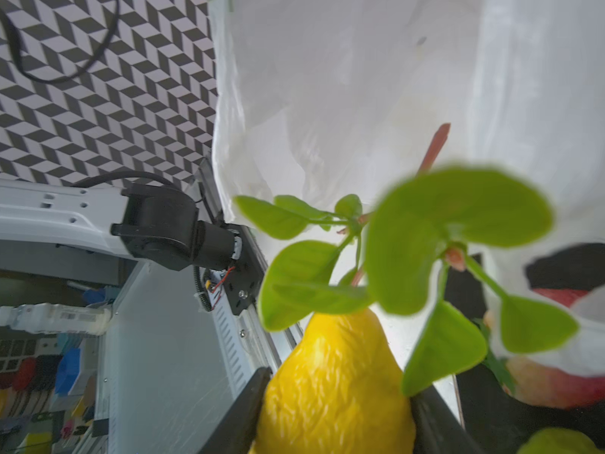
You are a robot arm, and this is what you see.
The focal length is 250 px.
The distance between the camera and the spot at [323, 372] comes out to 7.4 centimeters.
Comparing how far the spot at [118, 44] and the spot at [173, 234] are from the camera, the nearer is the spot at [173, 234].
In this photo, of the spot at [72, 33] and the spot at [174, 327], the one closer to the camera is the spot at [72, 33].
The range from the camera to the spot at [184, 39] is 47.0 centimeters.
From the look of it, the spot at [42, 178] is 49.5 centimeters from the camera.
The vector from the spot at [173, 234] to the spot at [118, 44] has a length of 35.5 centimeters.
